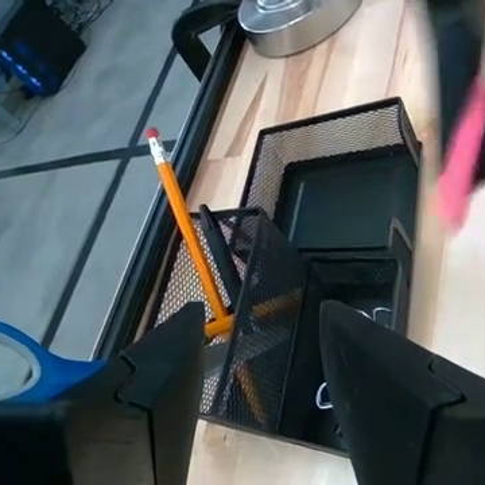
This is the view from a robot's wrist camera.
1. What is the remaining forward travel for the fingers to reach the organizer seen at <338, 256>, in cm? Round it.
13 centimetres
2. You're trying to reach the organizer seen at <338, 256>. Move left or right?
right
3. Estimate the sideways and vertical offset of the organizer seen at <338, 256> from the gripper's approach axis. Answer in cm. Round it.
right 5 centimetres, then down 3 centimetres
